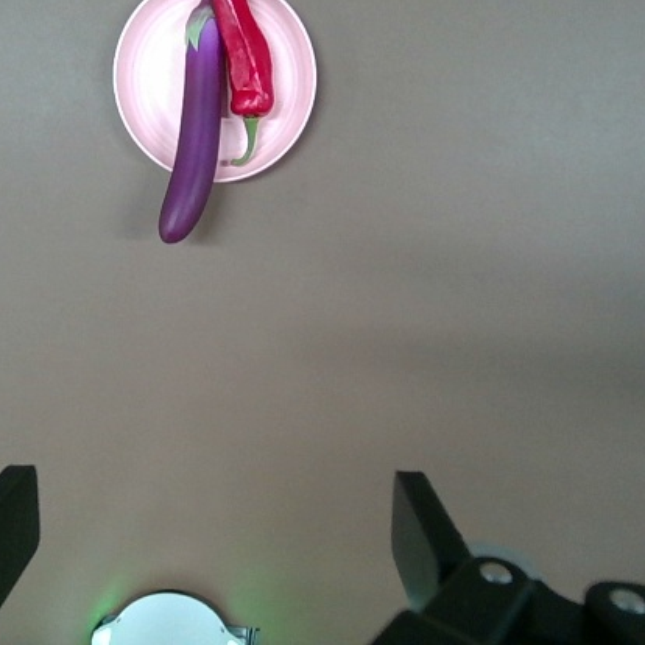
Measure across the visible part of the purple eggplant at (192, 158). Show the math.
True size ≈ 21.6 cm
Opposite edges: (181, 239), (213, 12)
Size in the image = √((213 - 181)² + (239 - 12)²) = 229 px
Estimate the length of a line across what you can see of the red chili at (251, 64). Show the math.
True size ≈ 4.0 cm
Opposite edges: (228, 67), (270, 62)
Size in the image = √((270 - 228)² + (67 - 62)²) = 42 px
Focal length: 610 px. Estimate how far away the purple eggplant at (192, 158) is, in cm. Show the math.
Distance = focal length · true size / size in the image = 610 · 21.6 / 229 = 57.5 cm
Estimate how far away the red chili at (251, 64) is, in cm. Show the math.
Distance = focal length · true size / size in the image = 610 · 4.0 / 42 = 58.1 cm
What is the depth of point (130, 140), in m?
0.63
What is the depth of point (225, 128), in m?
0.61
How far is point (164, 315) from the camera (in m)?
0.66
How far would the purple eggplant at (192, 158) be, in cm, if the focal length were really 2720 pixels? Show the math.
Distance = focal length · true size / size in the image = 2720 · 21.6 / 229 = 256.6 cm
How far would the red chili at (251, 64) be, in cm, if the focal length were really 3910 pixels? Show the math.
Distance = focal length · true size / size in the image = 3910 · 4.0 / 42 = 372.4 cm
